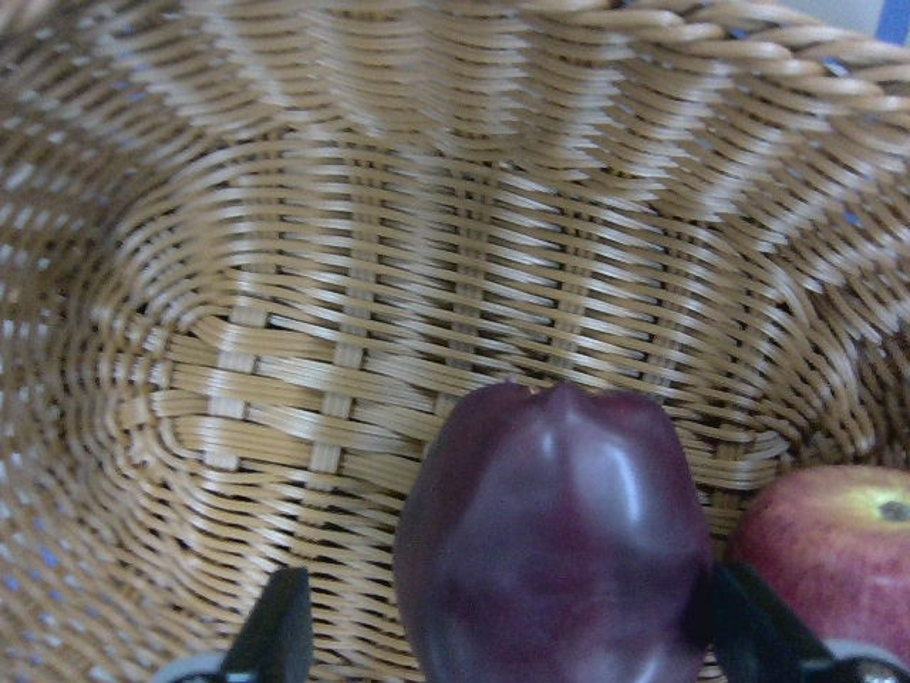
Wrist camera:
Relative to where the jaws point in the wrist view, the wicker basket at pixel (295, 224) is 8.8 centimetres up.
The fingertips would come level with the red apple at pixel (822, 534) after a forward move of 1.1 centimetres.
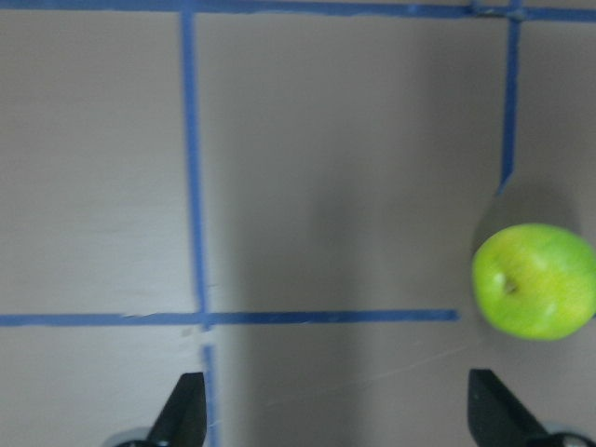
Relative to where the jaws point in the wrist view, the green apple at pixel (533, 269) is 0.3 centimetres up.
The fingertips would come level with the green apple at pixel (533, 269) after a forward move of 17.8 centimetres.
